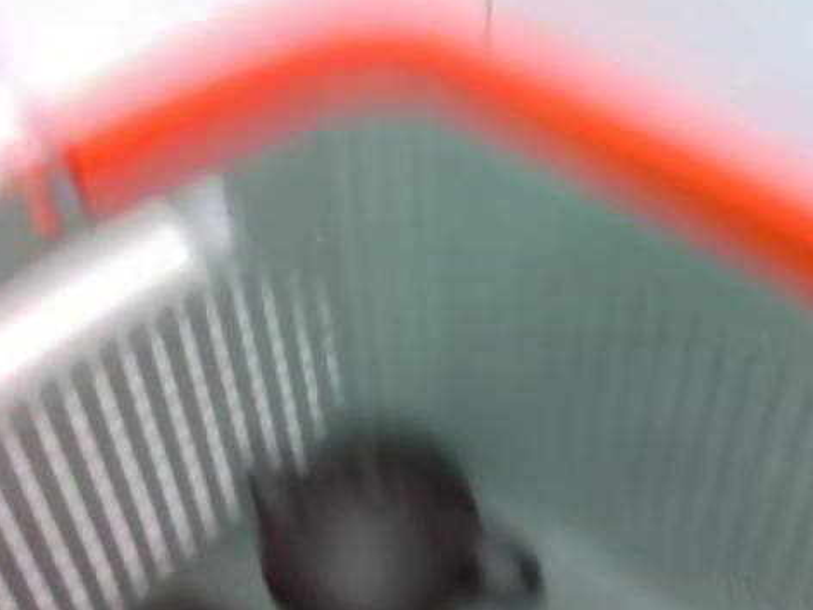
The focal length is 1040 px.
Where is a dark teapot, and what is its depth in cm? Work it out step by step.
Pixel: (378, 540)
Opposite edges: (263, 552), (479, 517)
Size in the image = √((479 − 263)² + (552 − 517)²) = 219 px
Real size ≈ 8.0 cm
Distance from the camera = focal length × real size / size in the image = 1040 × 8.0 / 219 = 38.0 cm
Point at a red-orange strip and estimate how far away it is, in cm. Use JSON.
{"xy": [274, 71], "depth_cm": 32.3}
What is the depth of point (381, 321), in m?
0.410
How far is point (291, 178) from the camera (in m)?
0.350
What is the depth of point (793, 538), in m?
0.357
